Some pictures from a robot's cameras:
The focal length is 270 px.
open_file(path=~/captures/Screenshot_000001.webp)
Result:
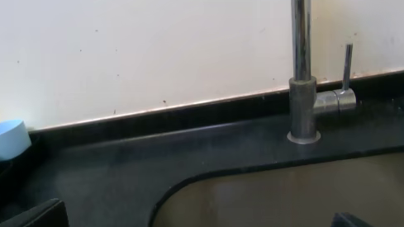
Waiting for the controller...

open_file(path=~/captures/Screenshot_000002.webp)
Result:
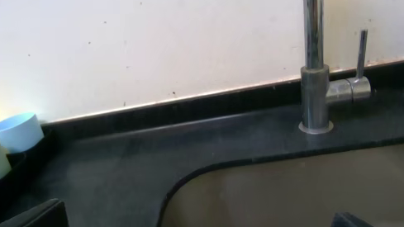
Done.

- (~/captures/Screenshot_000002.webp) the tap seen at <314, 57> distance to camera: 370 millimeters.
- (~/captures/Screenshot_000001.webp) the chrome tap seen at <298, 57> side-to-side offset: Right 133 millimeters.
